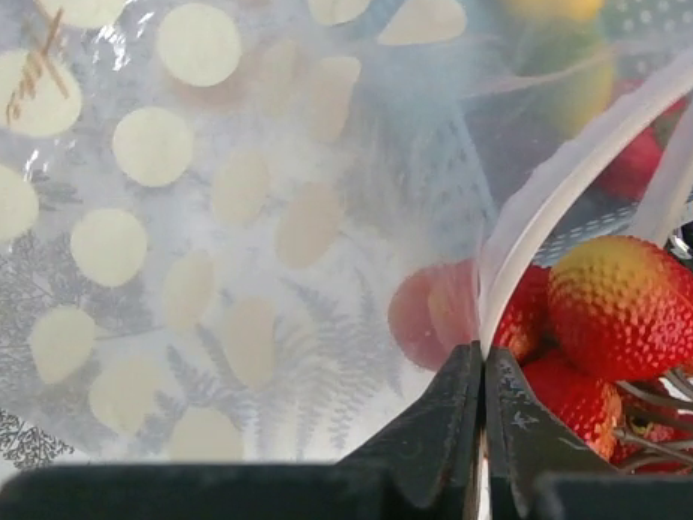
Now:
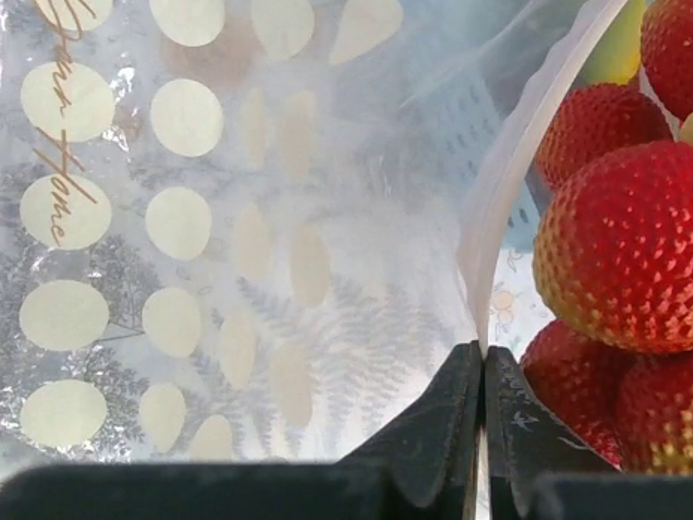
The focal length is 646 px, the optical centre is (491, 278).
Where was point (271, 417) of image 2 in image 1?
[246, 422]
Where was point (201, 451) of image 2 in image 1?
[173, 453]
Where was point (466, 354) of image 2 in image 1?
on the gripper
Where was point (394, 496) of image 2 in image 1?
on the gripper
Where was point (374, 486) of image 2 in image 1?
on the gripper
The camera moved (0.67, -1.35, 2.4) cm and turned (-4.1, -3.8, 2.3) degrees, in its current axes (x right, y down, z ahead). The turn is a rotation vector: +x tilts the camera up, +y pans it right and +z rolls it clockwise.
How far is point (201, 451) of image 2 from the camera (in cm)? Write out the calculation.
Same point in image 1: (173, 453)
Lens distortion: small
Without the rotation = (173, 453) rotated by (4.1, 3.8, -2.3) degrees = (235, 411)
Parallax in y = 411 − 451 = -40 px
Pixels from centre = 411 − 278 = 133 px
Depth = (focal length × move down − pixels from centre × move ahead) / parallax = (646 × (-1.35) − 133 × 2.4) / (-40) = (-872.1 − 319.2) / (-40) = -1191.3 / (-40) = 29.8 cm
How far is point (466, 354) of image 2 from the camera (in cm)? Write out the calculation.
Same point in image 1: it moves with the camera, so can't triangulate
Depth by eye ≈ 13.5 cm
